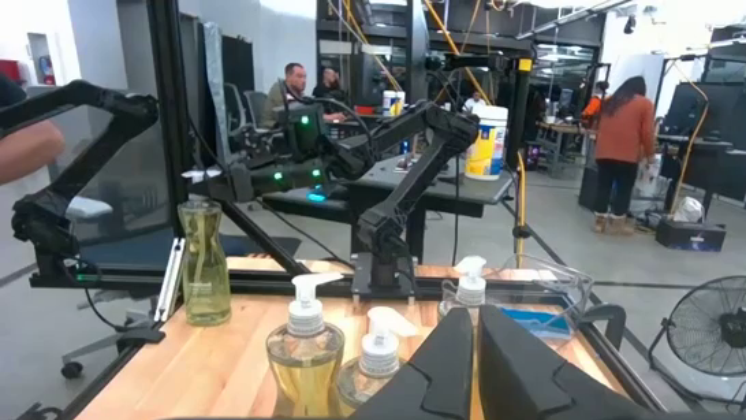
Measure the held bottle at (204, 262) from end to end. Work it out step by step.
Real size ≈ 21.2 cm
Opposite edges: (201, 197), (208, 325)
Size in the image = sqrt((208 - 201)^2 + (325 - 197)^2) = 128 px
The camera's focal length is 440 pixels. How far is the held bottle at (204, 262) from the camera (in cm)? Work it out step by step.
Distance = focal length * real size / size in the image = 440 * 21.2 / 128 = 72.9 cm
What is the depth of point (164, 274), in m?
0.841
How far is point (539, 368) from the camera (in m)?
0.072
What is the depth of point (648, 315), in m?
2.818
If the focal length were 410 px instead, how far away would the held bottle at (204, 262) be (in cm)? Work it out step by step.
Distance = focal length * real size / size in the image = 410 * 21.2 / 128 = 67.9 cm
